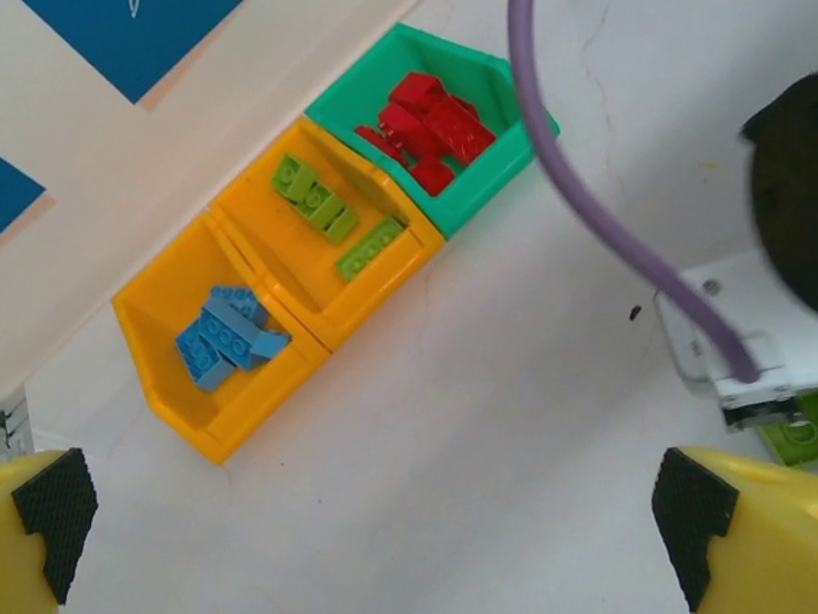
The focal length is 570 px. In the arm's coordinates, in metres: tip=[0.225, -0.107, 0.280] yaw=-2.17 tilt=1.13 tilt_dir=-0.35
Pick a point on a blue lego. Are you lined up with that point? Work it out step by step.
Blue lego: pixel (232, 296)
Where the gripper would land, going straight down: (616, 608)
Offset right in the image ≈ -0.261 m
Offset up in the image ≈ 0.251 m
Image right, in the arm's axes = (cos(yaw), sin(yaw)) = (cos(-2.17), sin(-2.17)) = (-0.564, -0.826)
Image up, in the arm's axes = (-sin(yaw), cos(yaw)) = (0.826, -0.564)
Move = offset right × image right + offset up × image up = -0.261 × (-0.564, -0.826) + 0.251 × (0.826, -0.564) = (0.355, 0.074) m
Target = tip + move = (0.225, -0.107) + (0.355, 0.074) = (0.580, -0.033) m
Distance to move = √(0.355² + 0.074²) = 0.363 m
Lined up (within 0.02 m)? 0.363 ≥ 0.02, so no
